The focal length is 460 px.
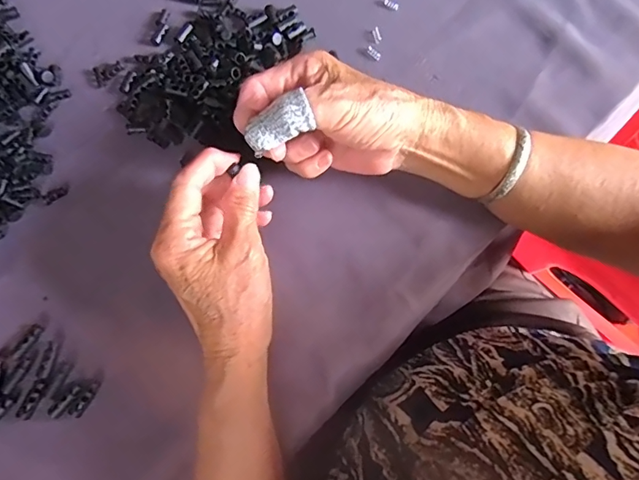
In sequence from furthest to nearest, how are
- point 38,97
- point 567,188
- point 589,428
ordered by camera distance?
point 38,97, point 567,188, point 589,428

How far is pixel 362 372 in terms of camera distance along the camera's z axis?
31.4 centimetres

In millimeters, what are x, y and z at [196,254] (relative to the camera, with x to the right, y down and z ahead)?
(-71, 8, 265)

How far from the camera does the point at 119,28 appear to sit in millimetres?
396

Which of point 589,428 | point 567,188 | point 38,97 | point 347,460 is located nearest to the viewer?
point 589,428

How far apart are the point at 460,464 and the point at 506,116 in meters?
0.265

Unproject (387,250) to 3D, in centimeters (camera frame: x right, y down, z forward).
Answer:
(5.0, 0.8, 33.6)

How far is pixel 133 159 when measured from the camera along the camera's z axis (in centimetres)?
35.7

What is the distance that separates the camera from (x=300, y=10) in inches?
15.37

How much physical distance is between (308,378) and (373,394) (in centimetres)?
6.2

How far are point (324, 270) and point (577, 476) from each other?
188 millimetres

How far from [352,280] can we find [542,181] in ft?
0.471

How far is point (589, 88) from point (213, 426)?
0.381 m

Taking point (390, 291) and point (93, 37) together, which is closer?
point (390, 291)

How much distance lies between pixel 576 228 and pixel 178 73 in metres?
0.323

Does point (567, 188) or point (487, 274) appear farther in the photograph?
point (487, 274)

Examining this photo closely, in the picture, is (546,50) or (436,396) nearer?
(436,396)

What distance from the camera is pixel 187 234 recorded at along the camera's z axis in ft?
0.875

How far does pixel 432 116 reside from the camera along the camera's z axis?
0.969ft

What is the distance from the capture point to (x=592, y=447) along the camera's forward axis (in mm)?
231

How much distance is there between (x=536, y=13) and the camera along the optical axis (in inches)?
15.55

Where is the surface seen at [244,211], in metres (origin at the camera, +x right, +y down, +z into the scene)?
(-0.045, -0.017, 0.277)

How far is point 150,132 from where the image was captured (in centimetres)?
36.0
